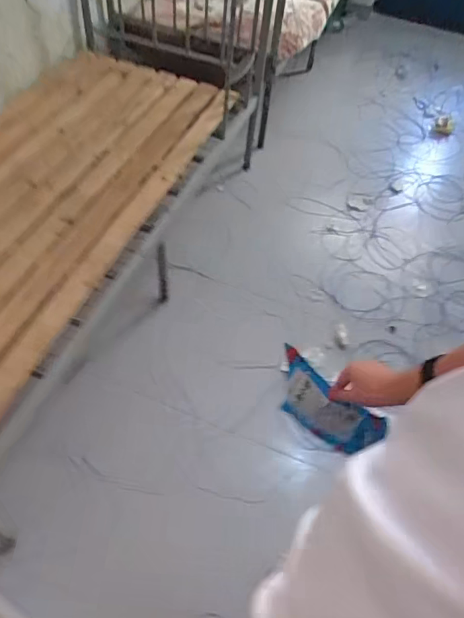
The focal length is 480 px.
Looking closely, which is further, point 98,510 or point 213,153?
point 213,153

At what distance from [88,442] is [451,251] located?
206.9cm

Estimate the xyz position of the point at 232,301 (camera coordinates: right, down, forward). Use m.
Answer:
(0.004, -0.032, 2.058)

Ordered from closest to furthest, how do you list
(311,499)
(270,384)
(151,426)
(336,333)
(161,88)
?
1. (311,499)
2. (151,426)
3. (270,384)
4. (336,333)
5. (161,88)

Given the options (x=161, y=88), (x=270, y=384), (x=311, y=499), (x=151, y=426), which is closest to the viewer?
(x=311, y=499)

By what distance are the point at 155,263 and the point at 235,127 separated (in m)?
0.97

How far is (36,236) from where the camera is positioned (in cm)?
159.0

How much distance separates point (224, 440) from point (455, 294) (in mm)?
1392

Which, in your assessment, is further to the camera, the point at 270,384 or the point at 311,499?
the point at 270,384

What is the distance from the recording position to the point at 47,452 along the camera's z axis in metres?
1.42

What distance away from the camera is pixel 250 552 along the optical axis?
1.44 meters

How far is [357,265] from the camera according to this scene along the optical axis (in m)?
2.37

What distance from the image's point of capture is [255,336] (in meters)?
1.97

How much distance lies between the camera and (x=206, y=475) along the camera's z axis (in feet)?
5.16

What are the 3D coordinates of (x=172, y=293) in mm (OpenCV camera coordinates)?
(-245, -64, 1974)

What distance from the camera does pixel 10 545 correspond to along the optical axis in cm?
131.3

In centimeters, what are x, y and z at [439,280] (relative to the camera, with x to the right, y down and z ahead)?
(103.4, -14.3, 239.8)

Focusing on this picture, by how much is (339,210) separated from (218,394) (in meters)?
1.30

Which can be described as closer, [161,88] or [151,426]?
[151,426]

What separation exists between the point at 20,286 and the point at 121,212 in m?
0.46

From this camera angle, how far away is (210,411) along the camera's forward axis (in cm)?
175.2

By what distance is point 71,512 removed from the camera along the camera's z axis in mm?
1393

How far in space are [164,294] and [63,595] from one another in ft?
3.51
